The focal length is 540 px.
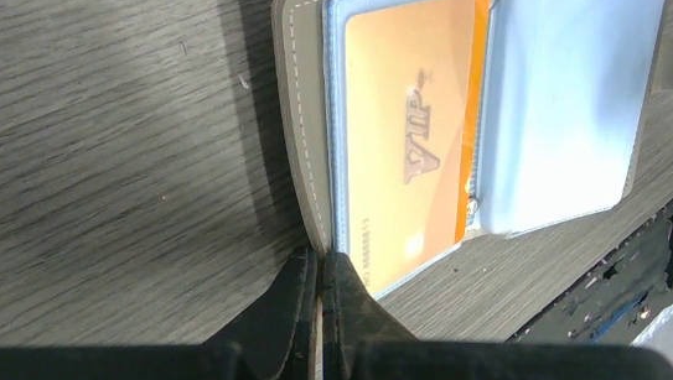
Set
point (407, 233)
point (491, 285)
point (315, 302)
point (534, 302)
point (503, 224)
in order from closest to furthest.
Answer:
point (315, 302) → point (407, 233) → point (503, 224) → point (491, 285) → point (534, 302)

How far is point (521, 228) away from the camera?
195 millimetres

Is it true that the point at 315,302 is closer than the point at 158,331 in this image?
Yes

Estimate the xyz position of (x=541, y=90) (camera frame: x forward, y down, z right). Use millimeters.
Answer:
(172, -32, 65)

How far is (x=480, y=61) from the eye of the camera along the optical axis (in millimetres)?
160

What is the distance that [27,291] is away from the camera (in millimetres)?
114

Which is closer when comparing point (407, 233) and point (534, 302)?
point (407, 233)

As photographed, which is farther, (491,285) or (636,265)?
(636,265)

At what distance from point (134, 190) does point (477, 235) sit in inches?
4.94

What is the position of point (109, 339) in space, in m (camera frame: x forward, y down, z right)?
(0.131, 0.037, -0.056)

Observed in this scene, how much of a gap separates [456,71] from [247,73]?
62 millimetres

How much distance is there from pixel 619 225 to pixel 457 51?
203 millimetres

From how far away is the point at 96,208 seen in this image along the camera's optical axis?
117mm

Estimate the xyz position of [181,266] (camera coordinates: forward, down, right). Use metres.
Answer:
(0.136, 0.020, -0.040)

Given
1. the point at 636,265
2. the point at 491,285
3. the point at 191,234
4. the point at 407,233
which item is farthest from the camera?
the point at 636,265

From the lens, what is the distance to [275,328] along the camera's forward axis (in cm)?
8.9

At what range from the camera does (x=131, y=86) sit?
112 millimetres

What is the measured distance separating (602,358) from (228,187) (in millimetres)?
112

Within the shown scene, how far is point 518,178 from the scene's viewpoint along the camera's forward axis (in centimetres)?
18.3

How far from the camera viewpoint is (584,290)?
303 millimetres

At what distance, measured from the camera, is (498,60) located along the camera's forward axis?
0.537 ft

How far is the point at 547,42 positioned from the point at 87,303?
14.8 centimetres

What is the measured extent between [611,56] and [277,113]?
118mm
